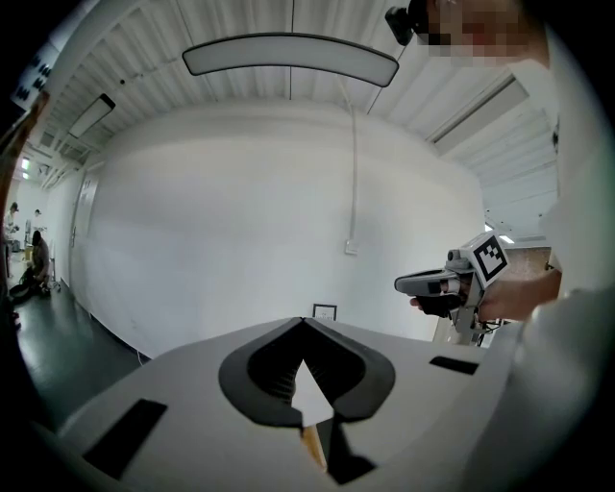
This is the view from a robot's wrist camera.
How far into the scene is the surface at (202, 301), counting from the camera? approx. 0.839 metres
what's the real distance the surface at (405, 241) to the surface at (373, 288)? approx. 0.445 metres
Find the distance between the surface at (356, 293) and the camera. approx. 0.927 metres
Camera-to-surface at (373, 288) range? approx. 0.940 metres
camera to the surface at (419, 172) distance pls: approx. 1.051 metres
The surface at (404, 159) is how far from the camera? approx. 1.040 metres
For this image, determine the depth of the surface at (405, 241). approx. 0.988 metres
